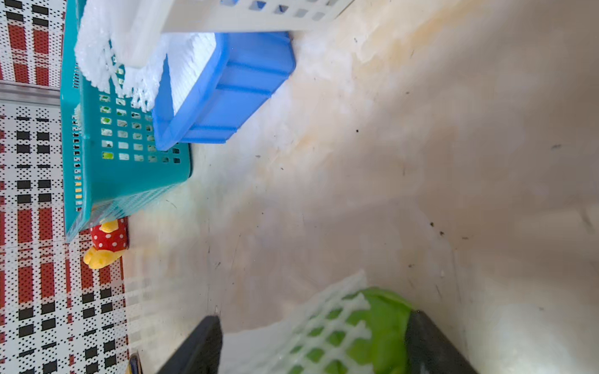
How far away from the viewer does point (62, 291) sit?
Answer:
667 millimeters.
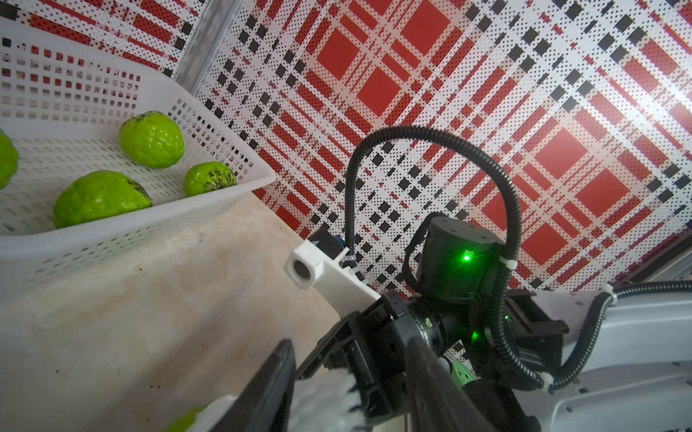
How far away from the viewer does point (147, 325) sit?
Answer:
231 millimeters.
